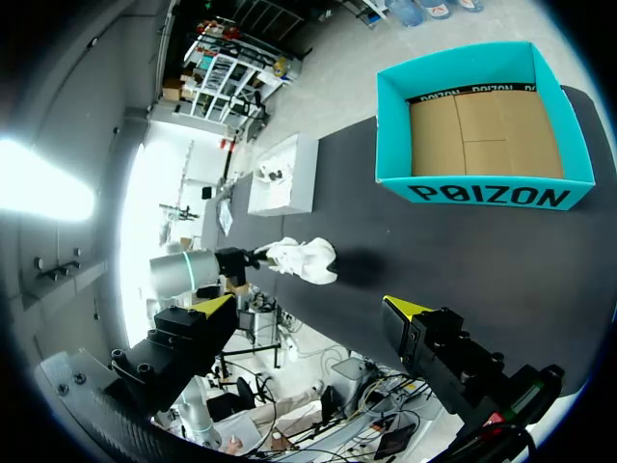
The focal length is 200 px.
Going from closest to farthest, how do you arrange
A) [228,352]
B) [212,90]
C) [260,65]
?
1. [228,352]
2. [260,65]
3. [212,90]

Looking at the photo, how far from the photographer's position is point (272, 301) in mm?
2187

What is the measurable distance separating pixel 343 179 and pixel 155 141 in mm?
5341

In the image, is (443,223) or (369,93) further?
(369,93)

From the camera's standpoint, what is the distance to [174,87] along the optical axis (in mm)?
2973

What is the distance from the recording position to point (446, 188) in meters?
0.281

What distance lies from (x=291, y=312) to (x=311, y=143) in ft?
2.168

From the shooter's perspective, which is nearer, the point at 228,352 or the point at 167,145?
the point at 228,352

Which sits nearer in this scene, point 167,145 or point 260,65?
point 260,65

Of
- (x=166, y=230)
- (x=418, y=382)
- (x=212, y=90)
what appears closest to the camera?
(x=418, y=382)

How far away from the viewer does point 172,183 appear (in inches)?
157.28

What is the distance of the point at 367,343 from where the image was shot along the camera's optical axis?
47.4 cm

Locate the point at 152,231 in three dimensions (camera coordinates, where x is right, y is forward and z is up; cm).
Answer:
(-360.2, 365.8, -10.4)

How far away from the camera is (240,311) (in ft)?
6.719

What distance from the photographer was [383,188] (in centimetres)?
50.9

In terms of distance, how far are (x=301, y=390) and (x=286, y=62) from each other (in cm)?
471.3

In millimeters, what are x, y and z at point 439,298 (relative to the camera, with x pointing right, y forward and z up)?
(276, 355, -152)

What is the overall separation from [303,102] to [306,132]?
62.0cm

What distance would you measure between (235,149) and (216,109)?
4.496ft

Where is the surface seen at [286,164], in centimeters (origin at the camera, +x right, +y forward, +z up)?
(-9.5, 79.5, 25.4)

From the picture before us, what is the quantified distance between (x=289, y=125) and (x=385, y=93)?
8.747ft

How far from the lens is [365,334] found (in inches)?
19.14

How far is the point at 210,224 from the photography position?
2220 mm
